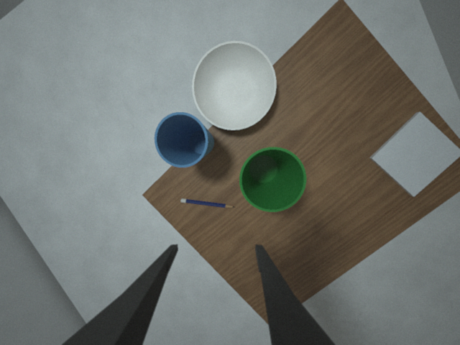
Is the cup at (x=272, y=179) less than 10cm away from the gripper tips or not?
no
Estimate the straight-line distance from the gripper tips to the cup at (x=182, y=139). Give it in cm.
~22.6cm
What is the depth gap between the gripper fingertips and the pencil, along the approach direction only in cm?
~21.8cm
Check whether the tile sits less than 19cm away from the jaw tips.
no
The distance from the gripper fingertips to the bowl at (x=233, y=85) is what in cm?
~27.7cm
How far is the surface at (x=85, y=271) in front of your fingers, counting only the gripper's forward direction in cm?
~22.2cm
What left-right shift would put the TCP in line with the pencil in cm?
left: 4.0cm
